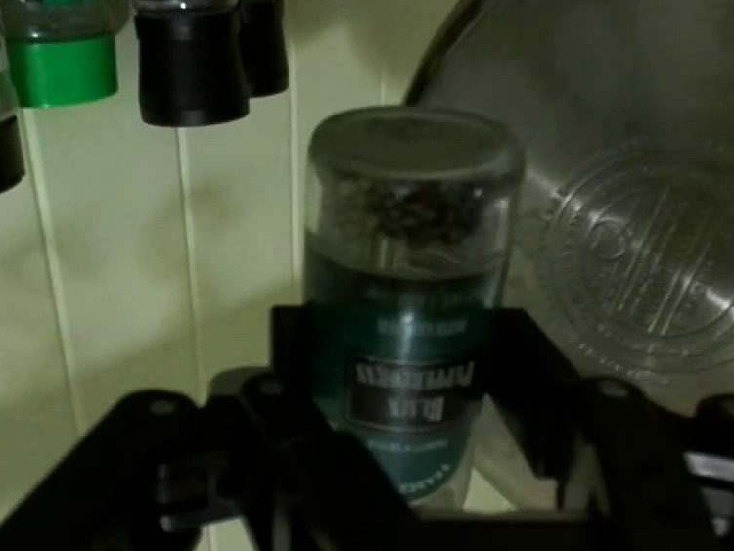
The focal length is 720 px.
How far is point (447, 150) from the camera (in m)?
0.14
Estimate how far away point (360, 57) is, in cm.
45.6
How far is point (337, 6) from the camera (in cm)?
43.1
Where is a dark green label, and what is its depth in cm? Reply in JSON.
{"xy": [398, 328], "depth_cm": 13.9}
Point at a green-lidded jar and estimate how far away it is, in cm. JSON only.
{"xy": [416, 166], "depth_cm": 13.3}
